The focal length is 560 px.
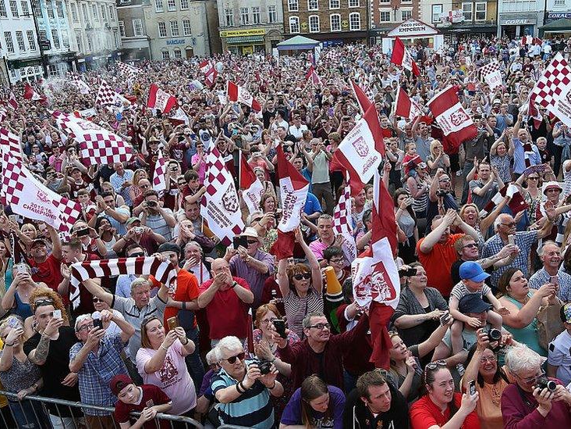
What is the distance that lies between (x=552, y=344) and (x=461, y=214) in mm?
2483

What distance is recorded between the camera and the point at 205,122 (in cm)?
1490

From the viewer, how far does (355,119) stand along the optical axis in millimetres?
14094

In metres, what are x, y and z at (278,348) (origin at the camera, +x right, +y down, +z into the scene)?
(-0.05, 1.00, 4.18)

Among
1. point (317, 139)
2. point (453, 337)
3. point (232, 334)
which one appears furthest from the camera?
point (317, 139)

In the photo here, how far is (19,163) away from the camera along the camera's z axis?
7629 millimetres

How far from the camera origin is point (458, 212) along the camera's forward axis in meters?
6.54

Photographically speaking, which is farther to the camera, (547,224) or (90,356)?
(547,224)

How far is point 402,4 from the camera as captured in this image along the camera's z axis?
192 ft

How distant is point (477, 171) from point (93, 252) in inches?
206

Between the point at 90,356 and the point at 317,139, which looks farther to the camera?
the point at 317,139

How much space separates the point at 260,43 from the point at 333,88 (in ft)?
140

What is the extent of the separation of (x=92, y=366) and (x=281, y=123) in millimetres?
9576

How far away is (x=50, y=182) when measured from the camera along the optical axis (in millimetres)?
10465

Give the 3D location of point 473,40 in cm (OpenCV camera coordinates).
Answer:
(1454, -1343, 4255)

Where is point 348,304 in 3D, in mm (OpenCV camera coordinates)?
(569, 810, 5027)

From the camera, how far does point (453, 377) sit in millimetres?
4107

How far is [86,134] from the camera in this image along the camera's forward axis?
10.1 m

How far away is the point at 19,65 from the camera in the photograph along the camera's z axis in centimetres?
4601

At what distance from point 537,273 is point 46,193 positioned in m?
5.88

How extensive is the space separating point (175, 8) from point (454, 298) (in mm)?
64296

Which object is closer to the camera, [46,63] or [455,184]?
[455,184]

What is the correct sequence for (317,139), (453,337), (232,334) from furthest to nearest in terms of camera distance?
(317,139) > (232,334) > (453,337)
